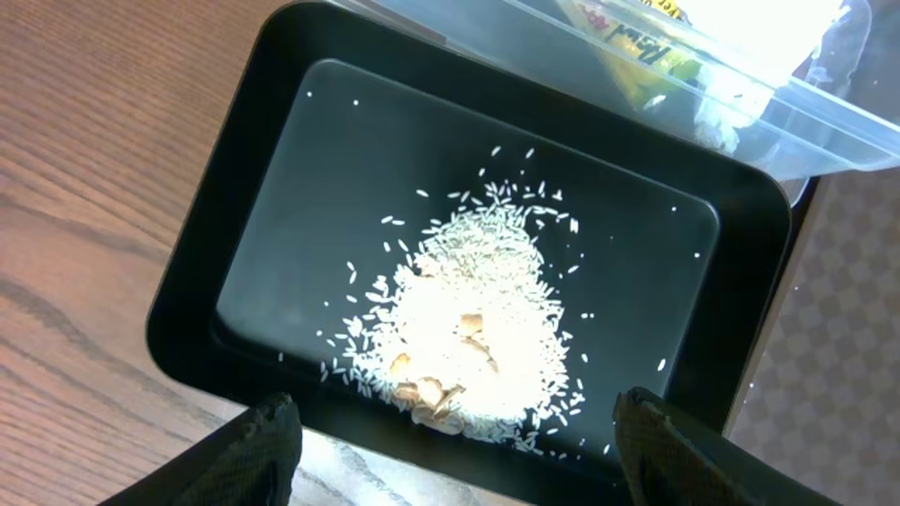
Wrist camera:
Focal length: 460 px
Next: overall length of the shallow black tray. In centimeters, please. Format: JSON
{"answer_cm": 27.2}
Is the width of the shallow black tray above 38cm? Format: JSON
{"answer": false}
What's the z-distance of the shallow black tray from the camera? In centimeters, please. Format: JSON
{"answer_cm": 24.6}
